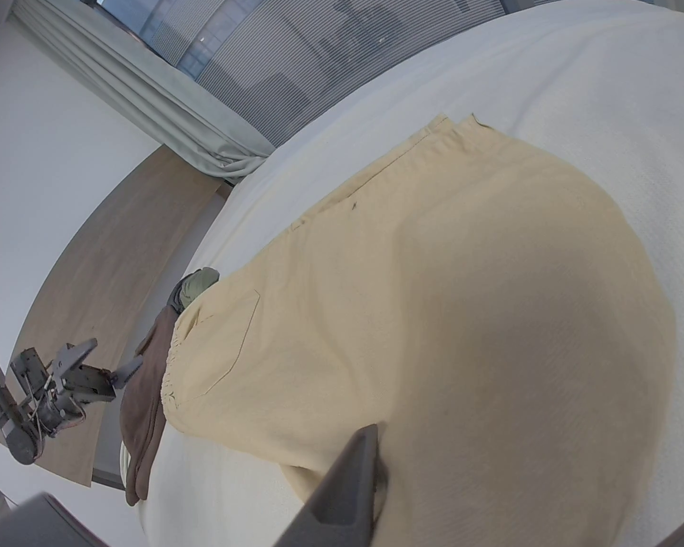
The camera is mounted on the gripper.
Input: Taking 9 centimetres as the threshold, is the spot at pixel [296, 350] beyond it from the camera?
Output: Yep.
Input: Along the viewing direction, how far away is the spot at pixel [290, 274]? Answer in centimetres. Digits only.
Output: 20.4
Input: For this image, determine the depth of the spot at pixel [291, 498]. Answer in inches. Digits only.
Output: 4.6
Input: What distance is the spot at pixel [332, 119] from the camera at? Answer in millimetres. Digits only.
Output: 694
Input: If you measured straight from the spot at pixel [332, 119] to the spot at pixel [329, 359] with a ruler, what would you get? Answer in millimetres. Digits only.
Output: 764
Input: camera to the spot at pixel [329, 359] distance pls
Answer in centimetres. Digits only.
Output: 12.5
